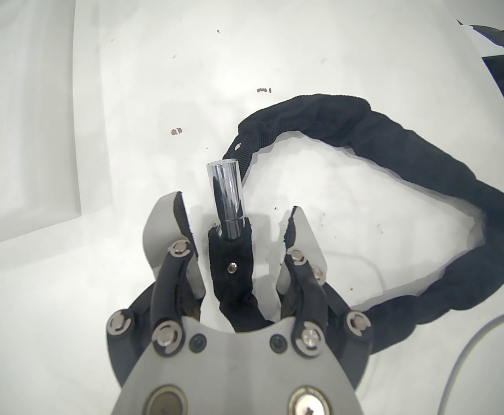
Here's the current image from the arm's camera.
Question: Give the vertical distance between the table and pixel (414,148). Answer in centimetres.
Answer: ~1.6 centimeters

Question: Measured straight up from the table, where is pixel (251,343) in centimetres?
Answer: ~7.9 centimeters

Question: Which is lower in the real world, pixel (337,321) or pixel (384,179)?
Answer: pixel (384,179)

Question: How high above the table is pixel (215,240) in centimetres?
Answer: ~2.2 centimeters

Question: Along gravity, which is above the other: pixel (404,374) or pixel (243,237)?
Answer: pixel (243,237)

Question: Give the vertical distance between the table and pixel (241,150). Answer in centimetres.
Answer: ~1.8 centimeters

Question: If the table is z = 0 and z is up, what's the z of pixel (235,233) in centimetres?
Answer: ~2.6 centimeters

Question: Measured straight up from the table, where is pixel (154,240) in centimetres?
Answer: ~5.8 centimeters

